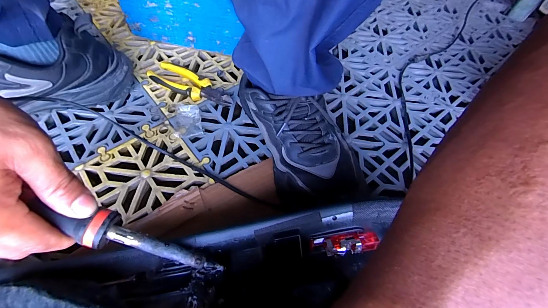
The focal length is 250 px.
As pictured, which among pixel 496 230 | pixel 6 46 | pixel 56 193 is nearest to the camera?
pixel 496 230

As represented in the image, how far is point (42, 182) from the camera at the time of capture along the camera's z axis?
6.45 inches

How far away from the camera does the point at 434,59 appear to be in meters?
0.521

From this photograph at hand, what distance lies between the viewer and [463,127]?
108mm

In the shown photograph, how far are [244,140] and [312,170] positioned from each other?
0.448 feet

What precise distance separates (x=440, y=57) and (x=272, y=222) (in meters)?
0.523

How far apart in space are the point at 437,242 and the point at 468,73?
1.774ft

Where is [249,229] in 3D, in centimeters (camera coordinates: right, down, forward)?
(-2.2, 6.7, 22.3)

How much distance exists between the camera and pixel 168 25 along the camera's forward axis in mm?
460

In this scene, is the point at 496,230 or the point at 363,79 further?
the point at 363,79

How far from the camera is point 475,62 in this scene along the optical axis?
0.516 meters

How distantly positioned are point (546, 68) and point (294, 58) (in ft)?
0.540

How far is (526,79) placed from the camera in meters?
0.092

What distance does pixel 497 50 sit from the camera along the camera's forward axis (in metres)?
0.537

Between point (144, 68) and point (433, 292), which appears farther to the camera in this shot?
point (144, 68)

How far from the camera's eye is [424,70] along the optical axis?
49.6 cm

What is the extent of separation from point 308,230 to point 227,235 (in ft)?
0.236

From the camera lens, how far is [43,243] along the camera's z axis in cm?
16.9

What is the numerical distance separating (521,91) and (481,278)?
68 millimetres

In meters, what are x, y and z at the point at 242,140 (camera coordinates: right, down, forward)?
(-0.048, -0.020, 0.384)

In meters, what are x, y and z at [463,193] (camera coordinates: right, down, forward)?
(0.072, 0.015, 0.096)

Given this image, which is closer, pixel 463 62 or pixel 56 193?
pixel 56 193

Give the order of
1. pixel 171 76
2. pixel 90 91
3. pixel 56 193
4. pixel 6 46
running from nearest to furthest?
pixel 56 193, pixel 6 46, pixel 90 91, pixel 171 76
